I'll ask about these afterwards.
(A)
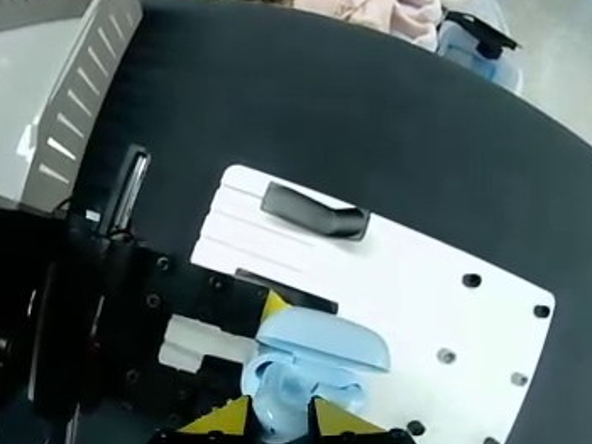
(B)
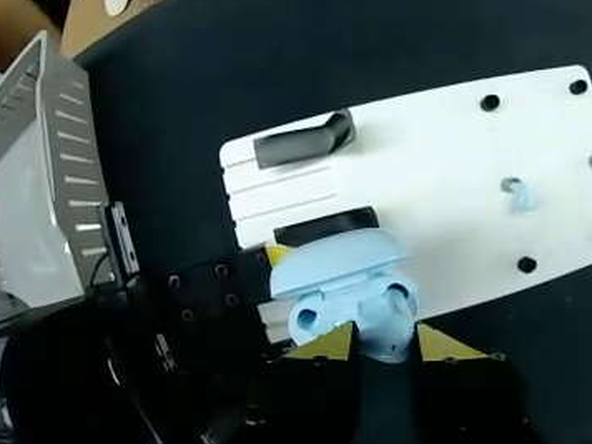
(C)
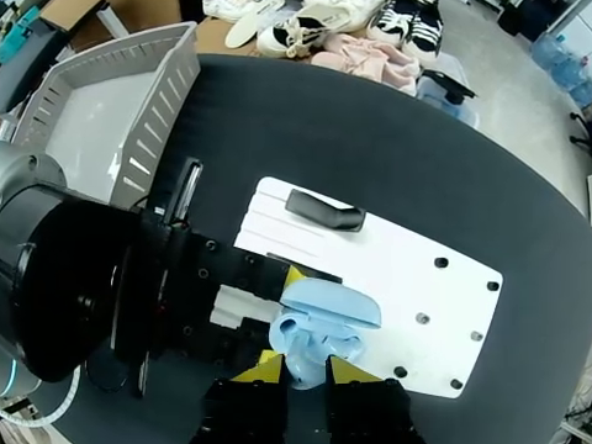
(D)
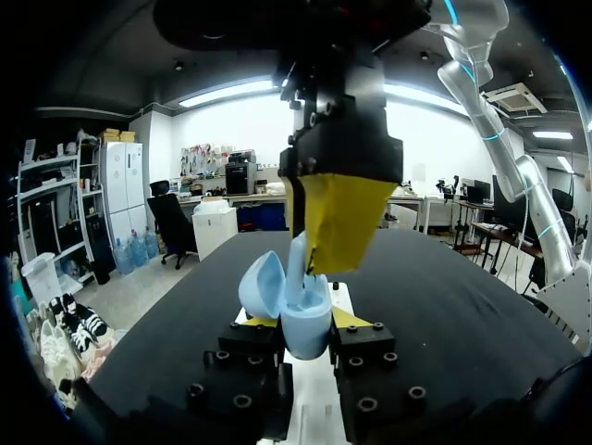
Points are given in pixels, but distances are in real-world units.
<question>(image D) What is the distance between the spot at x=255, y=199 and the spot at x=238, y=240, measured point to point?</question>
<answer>201.8 cm</answer>
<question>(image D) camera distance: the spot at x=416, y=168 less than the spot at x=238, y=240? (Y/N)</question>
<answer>N</answer>
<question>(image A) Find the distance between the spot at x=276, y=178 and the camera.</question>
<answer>25.9 cm</answer>
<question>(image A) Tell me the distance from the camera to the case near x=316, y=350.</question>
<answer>11.1 cm</answer>
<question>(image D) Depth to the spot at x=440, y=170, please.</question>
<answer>270.2 cm</answer>
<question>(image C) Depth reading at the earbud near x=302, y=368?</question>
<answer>9.2 cm</answer>
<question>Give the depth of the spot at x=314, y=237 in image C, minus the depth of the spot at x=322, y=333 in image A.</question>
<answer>13.5 cm</answer>
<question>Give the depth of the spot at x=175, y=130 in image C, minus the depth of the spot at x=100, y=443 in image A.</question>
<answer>6.0 cm</answer>
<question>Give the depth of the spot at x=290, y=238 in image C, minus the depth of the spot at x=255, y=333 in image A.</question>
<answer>12.3 cm</answer>
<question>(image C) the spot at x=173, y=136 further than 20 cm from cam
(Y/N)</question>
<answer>Y</answer>
